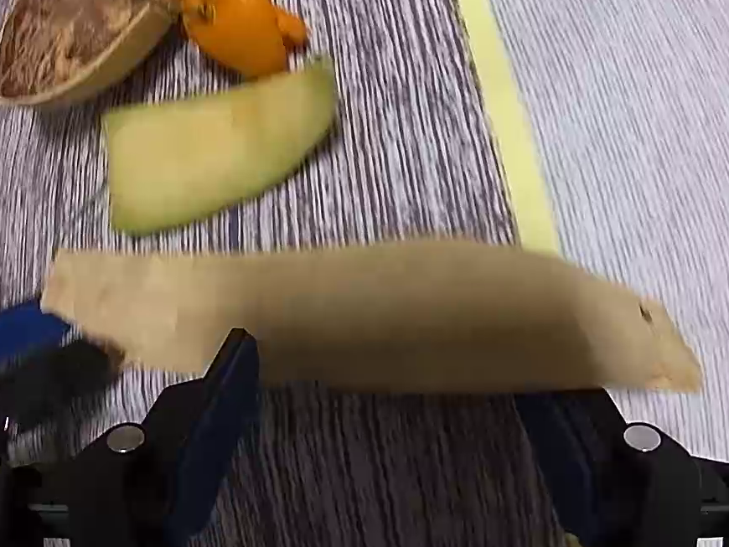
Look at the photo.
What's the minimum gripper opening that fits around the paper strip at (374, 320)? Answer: 39 millimetres
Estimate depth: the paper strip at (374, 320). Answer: 122 millimetres
